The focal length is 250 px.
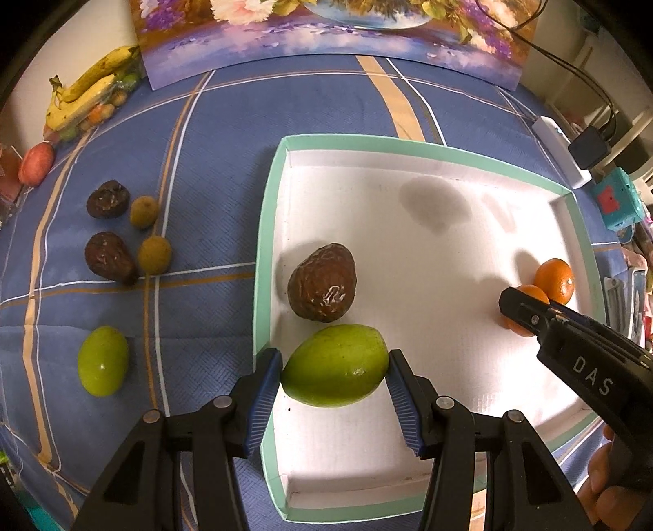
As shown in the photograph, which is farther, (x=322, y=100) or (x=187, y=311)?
(x=322, y=100)

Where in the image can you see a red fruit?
(35, 163)

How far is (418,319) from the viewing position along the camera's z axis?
14.4 centimetres

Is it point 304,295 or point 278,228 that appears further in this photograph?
point 278,228

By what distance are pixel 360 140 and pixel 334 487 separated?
22.2cm

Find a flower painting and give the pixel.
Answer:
[326,36]

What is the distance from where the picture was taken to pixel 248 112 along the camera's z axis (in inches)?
7.09

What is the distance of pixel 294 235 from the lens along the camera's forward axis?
152 millimetres

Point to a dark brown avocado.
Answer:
[322, 281]

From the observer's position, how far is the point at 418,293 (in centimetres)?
14.8

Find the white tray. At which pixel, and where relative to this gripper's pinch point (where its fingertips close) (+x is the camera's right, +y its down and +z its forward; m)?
(269, 228), offset (-0.032, -0.066, -0.003)

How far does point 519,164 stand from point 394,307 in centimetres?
22.3

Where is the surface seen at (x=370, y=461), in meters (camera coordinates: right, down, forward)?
(0.024, 0.104, 0.122)

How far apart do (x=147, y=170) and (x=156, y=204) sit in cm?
5.5

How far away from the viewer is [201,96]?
0.19 meters

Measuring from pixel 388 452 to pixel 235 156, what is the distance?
0.23 metres

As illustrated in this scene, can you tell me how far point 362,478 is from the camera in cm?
11.9

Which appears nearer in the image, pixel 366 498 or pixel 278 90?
pixel 366 498

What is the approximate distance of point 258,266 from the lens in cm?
11.7

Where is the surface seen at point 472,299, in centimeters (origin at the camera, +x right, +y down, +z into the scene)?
(9.6, 0.8, 14.9)

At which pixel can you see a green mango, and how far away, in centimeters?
(335,364), 10.3 centimeters

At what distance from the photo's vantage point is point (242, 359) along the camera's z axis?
13.5 cm
